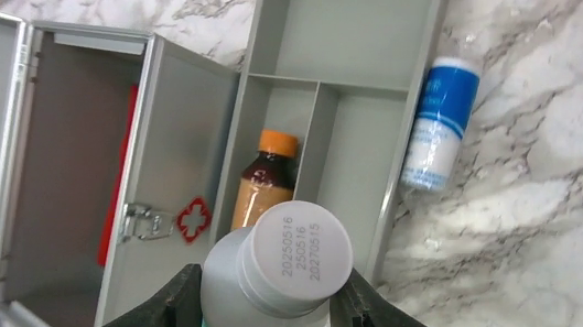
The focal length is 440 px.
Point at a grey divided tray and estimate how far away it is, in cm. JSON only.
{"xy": [346, 24], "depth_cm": 33.1}
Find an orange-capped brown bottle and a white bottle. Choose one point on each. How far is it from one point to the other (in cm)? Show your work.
Orange-capped brown bottle: pixel (266, 182), depth ≈ 31.9 cm
White bottle: pixel (272, 273), depth ≈ 11.1 cm
Offset across the image ≈ 4.3 cm
Depth offset = 31.9 - 11.1 = 20.8 cm
Distance = √(offset across the image² + depth offset²) = √(4.3² + 20.8²) = 21.2 cm
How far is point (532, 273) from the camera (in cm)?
26.5
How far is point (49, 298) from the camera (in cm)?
40.6
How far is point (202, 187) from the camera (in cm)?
34.6
